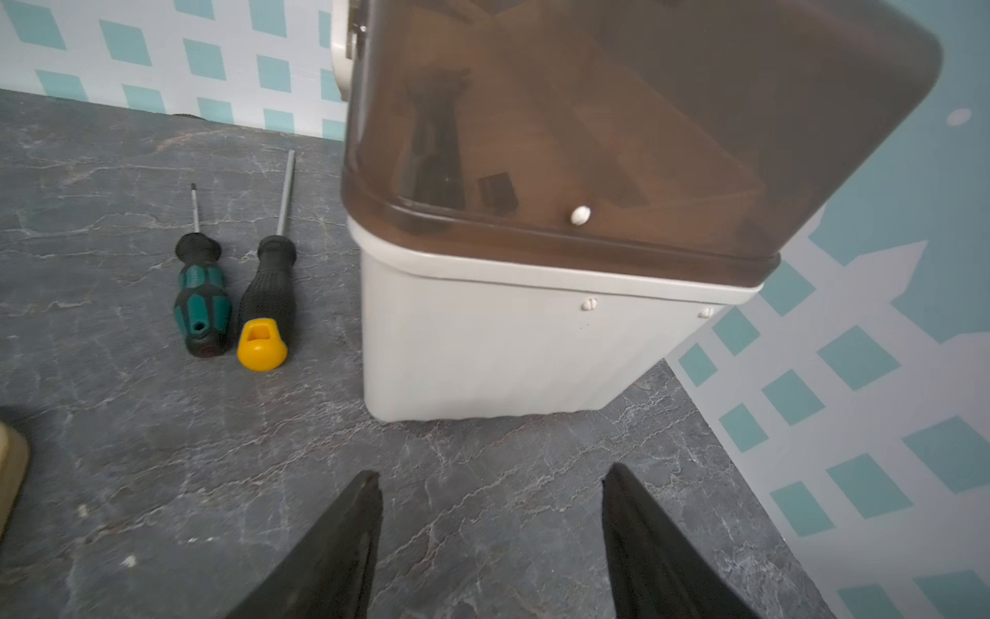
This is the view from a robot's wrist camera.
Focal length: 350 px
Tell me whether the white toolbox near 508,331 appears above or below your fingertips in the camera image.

above

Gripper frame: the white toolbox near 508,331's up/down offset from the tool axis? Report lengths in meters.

up: 0.009 m

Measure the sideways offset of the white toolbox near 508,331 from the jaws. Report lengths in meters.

right: 0.008 m

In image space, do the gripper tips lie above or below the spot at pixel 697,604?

above

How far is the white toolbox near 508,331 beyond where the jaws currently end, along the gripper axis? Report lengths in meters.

0.066 m

